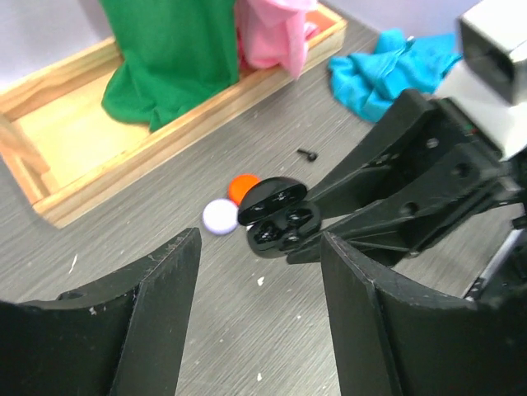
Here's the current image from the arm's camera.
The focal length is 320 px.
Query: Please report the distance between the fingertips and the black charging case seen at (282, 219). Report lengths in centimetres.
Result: Approx. 5 cm
